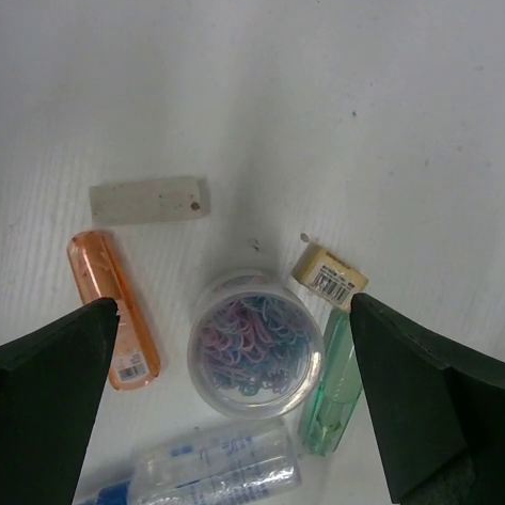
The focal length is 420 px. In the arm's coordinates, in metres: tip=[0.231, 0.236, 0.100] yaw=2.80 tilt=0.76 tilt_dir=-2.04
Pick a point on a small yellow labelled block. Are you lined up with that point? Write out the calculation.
Small yellow labelled block: at (330, 277)
Where the gripper would land, going straight down: (225, 284)
Error right in the image ≈ 0.056 m
Error up in the image ≈ -0.003 m
Image right, in the arm's axes = (cos(yaw), sin(yaw)) = (cos(2.80), sin(2.80)) = (-0.942, 0.335)
Image up, in the arm's axes = (-sin(yaw), cos(yaw)) = (-0.335, -0.942)
Move = error right · image right + error up · image up = 0.056 · (-0.942, 0.335) + (-0.003) · (-0.335, -0.942) = (-0.052, 0.022) m
New position = tip + move = (0.231, 0.236) + (-0.052, 0.022) = (0.179, 0.258) m
Distance to move = √((-0.052)² + 0.022²) = 0.056 m
Lined up (within 0.02 m)? 0.056 ≥ 0.02, so no
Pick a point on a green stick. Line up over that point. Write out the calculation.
Green stick: at (328, 393)
Where the gripper would land, going straight down: (225, 284)
Error right in the image ≈ 0.057 m
Error up in the image ≈ -0.069 m
Image right, in the arm's axes = (cos(yaw), sin(yaw)) = (cos(2.80), sin(2.80)) = (-0.942, 0.335)
Image up, in the arm's axes = (-sin(yaw), cos(yaw)) = (-0.335, -0.942)
Move = error right · image right + error up · image up = 0.057 · (-0.942, 0.335) + (-0.069) · (-0.335, -0.942) = (-0.031, 0.084) m
New position = tip + move = (0.231, 0.236) + (-0.031, 0.084) = (0.200, 0.320) m
Distance to move = √((-0.031)² + 0.084²) = 0.090 m
Lined up to begin with (within 0.02 m)? 0.090 ≥ 0.02, so no
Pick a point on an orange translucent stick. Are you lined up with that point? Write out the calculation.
Orange translucent stick: at (103, 266)
Where the gripper would land, going straight down: (225, 284)
Error right in the image ≈ -0.060 m
Error up in the image ≈ 0.005 m
Image right, in the arm's axes = (cos(yaw), sin(yaw)) = (cos(2.80), sin(2.80)) = (-0.942, 0.335)
Image up, in the arm's axes = (-sin(yaw), cos(yaw)) = (-0.335, -0.942)
Move = error right · image right + error up · image up = -0.060 · (-0.942, 0.335) + 0.005 · (-0.335, -0.942) = (0.055, -0.025) m
New position = tip + move = (0.231, 0.236) + (0.055, -0.025) = (0.286, 0.211) m
Distance to move = √(0.055² + (-0.025)²) = 0.060 m
Lined up (within 0.02 m)? 0.060 ≥ 0.02, so no
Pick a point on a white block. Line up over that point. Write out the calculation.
White block: at (151, 199)
Where the gripper would land, going straight down: (225, 284)
Error right in the image ≈ -0.034 m
Error up in the image ≈ 0.039 m
Image right, in the arm's axes = (cos(yaw), sin(yaw)) = (cos(2.80), sin(2.80)) = (-0.942, 0.335)
Image up, in the arm's axes = (-sin(yaw), cos(yaw)) = (-0.335, -0.942)
Move = error right · image right + error up · image up = -0.034 · (-0.942, 0.335) + 0.039 · (-0.335, -0.942) = (0.019, -0.048) m
New position = tip + move = (0.231, 0.236) + (0.019, -0.048) = (0.250, 0.188) m
Distance to move = √(0.019² + (-0.048)²) = 0.052 m
Lined up to begin with (within 0.02 m)? 0.052 ≥ 0.02, so no
